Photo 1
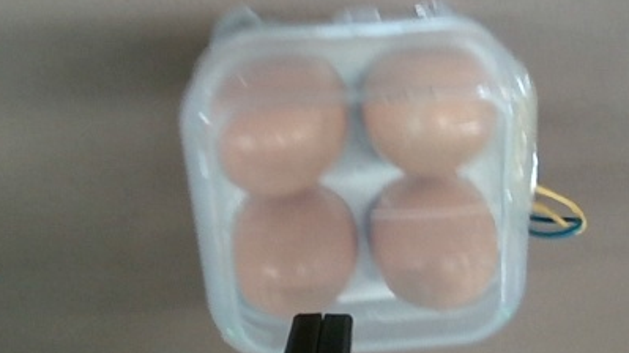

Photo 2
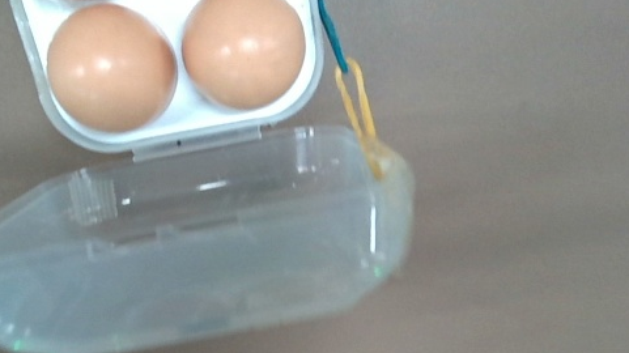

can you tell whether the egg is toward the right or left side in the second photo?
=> Left.
